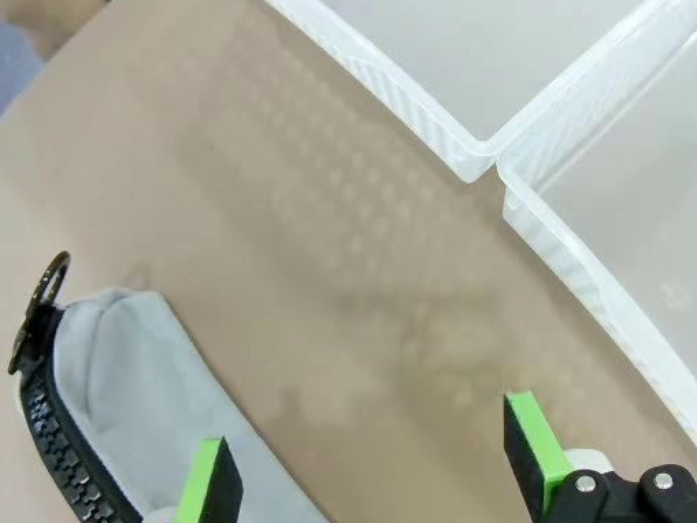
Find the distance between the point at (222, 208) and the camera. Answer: Looks like 0.267 metres.
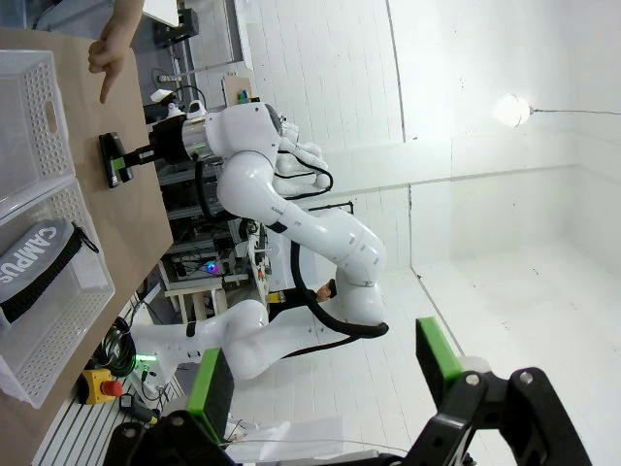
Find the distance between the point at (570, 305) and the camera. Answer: Looks like 3.400 metres.
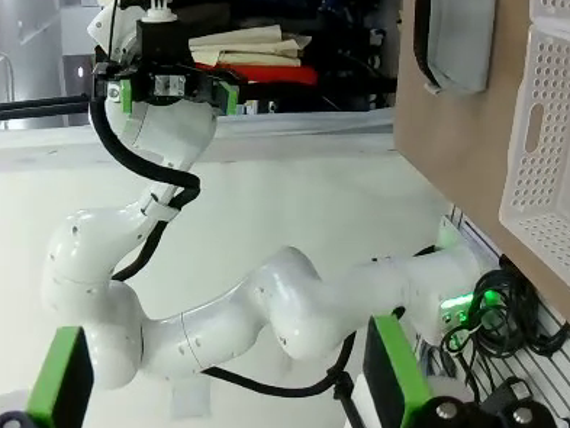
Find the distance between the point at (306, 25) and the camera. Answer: Looks like 1.879 metres.
